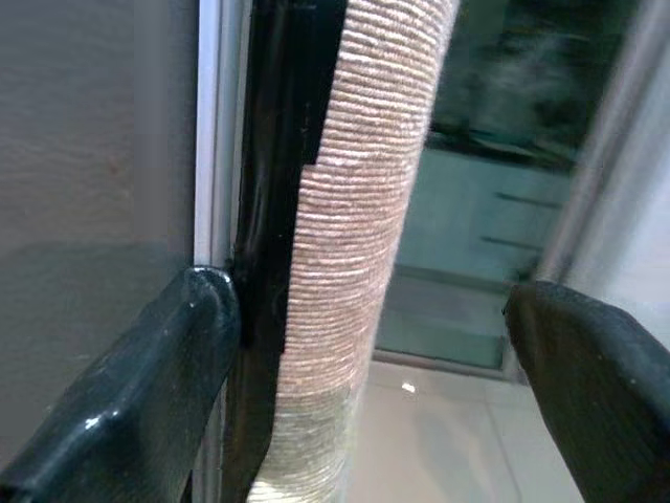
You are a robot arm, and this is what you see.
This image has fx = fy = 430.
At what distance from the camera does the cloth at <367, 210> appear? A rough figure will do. 8 cm
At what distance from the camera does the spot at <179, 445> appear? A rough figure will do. 7 cm
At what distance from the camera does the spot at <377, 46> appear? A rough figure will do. 7 cm
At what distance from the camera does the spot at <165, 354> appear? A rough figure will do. 6 cm
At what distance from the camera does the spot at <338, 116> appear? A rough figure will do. 8 cm
